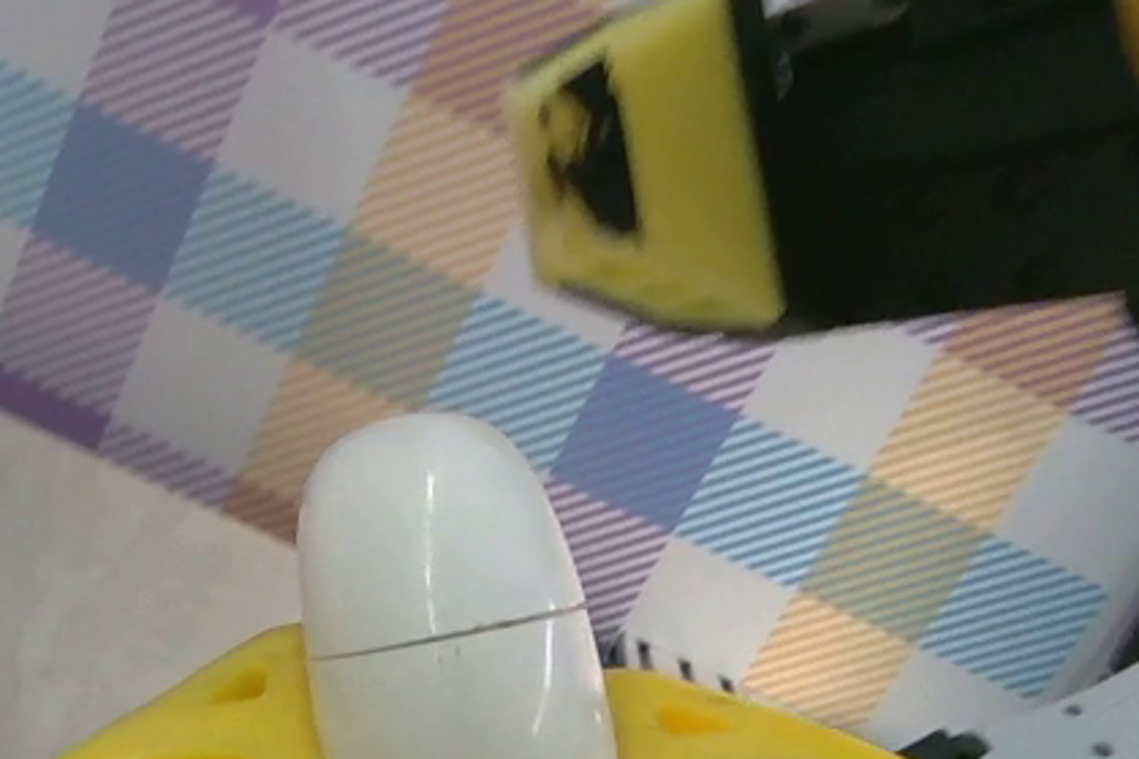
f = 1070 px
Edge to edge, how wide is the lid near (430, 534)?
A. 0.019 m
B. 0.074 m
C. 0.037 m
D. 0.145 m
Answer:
A. 0.019 m
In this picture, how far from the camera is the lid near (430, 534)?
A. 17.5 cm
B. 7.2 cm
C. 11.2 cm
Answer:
B. 7.2 cm
